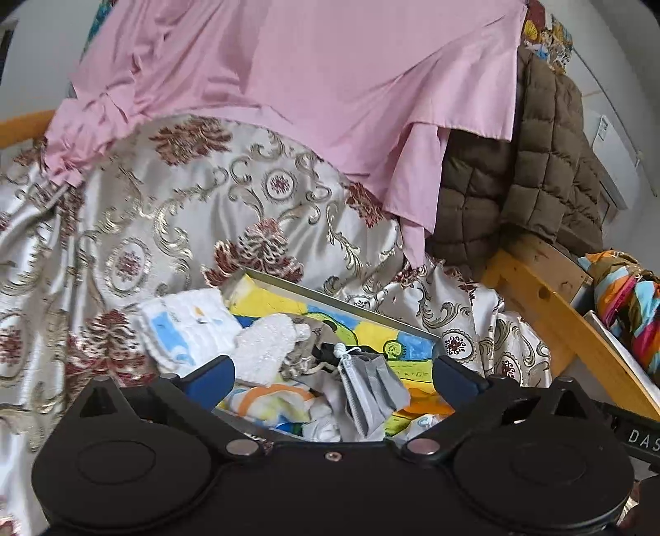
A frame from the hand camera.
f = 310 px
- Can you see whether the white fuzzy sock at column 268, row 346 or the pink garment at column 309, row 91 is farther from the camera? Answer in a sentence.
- The pink garment is deeper.
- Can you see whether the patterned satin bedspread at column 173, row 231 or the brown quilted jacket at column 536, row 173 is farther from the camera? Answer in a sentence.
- The brown quilted jacket is deeper.
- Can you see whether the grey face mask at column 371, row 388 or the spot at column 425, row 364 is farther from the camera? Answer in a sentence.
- The spot at column 425, row 364 is deeper.
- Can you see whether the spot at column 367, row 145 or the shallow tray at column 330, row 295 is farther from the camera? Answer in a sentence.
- The spot at column 367, row 145 is deeper.
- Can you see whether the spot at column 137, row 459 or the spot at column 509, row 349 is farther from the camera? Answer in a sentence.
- The spot at column 509, row 349 is deeper.
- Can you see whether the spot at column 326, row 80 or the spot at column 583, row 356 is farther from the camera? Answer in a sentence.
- The spot at column 326, row 80 is deeper.
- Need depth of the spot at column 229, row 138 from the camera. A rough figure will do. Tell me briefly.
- Approximately 52 cm.
